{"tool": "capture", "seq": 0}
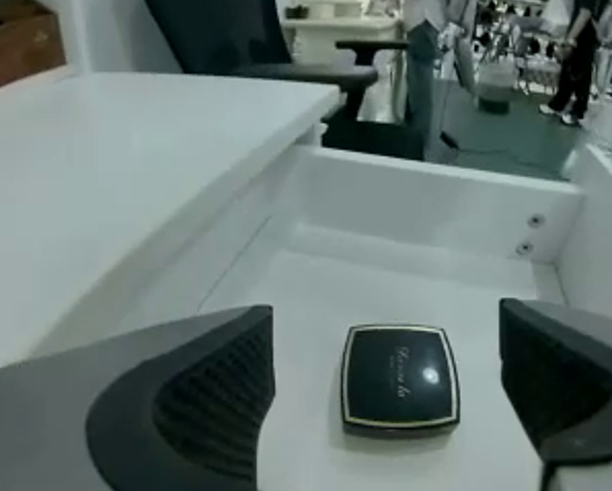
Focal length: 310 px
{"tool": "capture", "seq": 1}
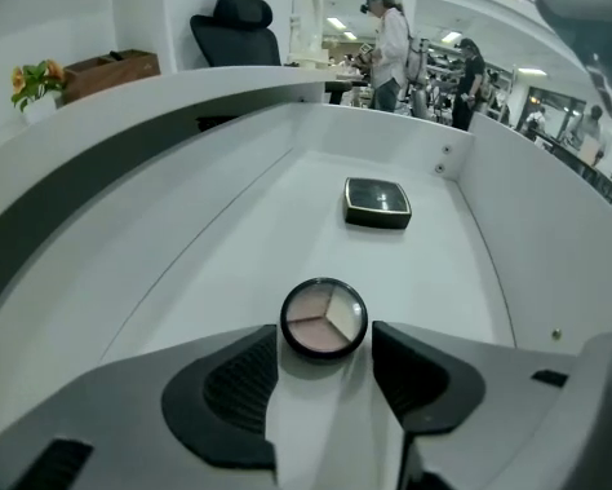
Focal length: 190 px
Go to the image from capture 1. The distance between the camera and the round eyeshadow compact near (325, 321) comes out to 9.8 cm.
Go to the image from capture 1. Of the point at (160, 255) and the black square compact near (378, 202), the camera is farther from the black square compact near (378, 202).
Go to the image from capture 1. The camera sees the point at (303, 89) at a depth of 25.8 cm.
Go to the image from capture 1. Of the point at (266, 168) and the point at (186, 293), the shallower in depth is the point at (186, 293).
